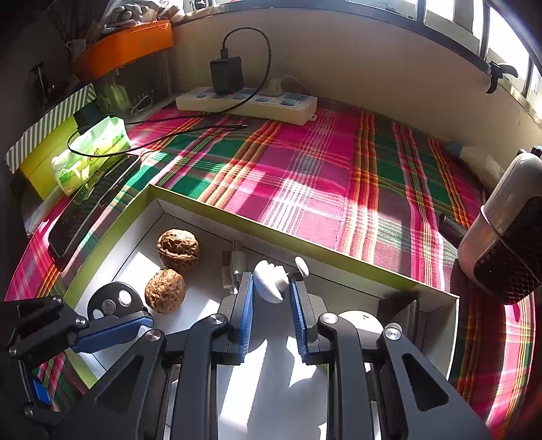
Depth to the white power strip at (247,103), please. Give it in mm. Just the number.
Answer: 272
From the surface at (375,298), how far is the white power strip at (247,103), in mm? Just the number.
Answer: 297
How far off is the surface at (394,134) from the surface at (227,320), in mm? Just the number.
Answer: 351
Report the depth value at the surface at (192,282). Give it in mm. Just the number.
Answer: 135
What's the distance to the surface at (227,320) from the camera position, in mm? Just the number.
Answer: 79
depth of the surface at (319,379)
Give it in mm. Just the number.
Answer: 96
